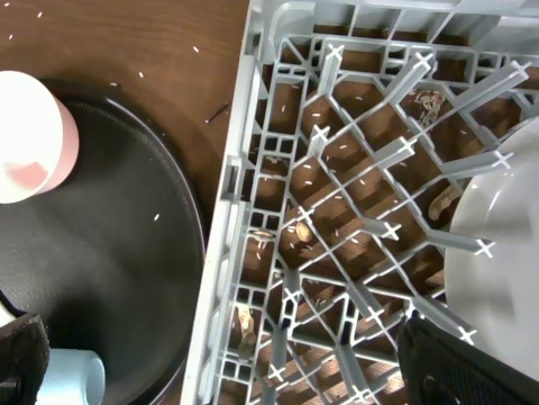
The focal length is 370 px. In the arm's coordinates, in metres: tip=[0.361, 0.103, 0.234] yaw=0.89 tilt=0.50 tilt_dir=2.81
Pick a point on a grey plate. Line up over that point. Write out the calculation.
Grey plate: at (520, 248)
Going straight down, the gripper lands at: (268, 251)
Offset right in the picture ≈ 0.169 m
Offset up in the picture ≈ 0.011 m
Picture right, in the arm's axes = (cos(yaw), sin(yaw)) = (cos(0.89), sin(0.89)) = (0.629, 0.777)
Picture up, in the arm's axes = (-sin(yaw), cos(yaw)) = (-0.777, 0.629)
Move = offset right × picture right + offset up × picture up = 0.169 × (0.629, 0.777) + 0.011 × (-0.777, 0.629) = (0.098, 0.138) m
Goal = tip + move = (0.361, 0.103) + (0.098, 0.138) = (0.459, 0.241) m
Distance to move = √(0.098² + 0.138²) = 0.169 m
Lined up before the move (within 0.02 m)? 0.169 ≥ 0.02, so no
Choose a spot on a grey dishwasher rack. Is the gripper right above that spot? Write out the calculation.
Grey dishwasher rack: at (368, 169)
Going straight down, the gripper lands at: (268, 251)
Offset right in the picture ≈ 0.081 m
Offset up in the picture ≈ 0.070 m
Picture right, in the arm's axes = (cos(yaw), sin(yaw)) = (cos(0.89), sin(0.89)) = (0.629, 0.777)
Picture up, in the arm's axes = (-sin(yaw), cos(yaw)) = (-0.777, 0.629)
Move = offset right × picture right + offset up × picture up = 0.081 × (0.629, 0.777) + 0.070 × (-0.777, 0.629) = (-0.003, 0.107) m
Goal = tip + move = (0.361, 0.103) + (-0.003, 0.107) = (0.358, 0.210) m
Distance to move = √((-0.003)² + 0.107²) = 0.107 m
Lined up (within 0.02 m)? 0.107 ≥ 0.02, so no
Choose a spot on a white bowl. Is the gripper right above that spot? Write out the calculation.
White bowl: at (8, 134)
Going straight down, the gripper lands at: (268, 251)
Offset right in the picture ≈ -0.261 m
Offset up in the picture ≈ 0.113 m
Picture right, in the arm's axes = (cos(yaw), sin(yaw)) = (cos(0.89), sin(0.89)) = (0.629, 0.777)
Picture up, in the arm's axes = (-sin(yaw), cos(yaw)) = (-0.777, 0.629)
Move = offset right × picture right + offset up × picture up = -0.261 × (0.629, 0.777) + 0.113 × (-0.777, 0.629) = (-0.252, -0.132) m
Goal = tip + move = (0.361, 0.103) + (-0.252, -0.132) = (0.109, -0.029) m
Distance to move = √((-0.252)² + (-0.132)²) = 0.284 m
Lined up (within 0.02 m)? 0.284 ≥ 0.02, so no
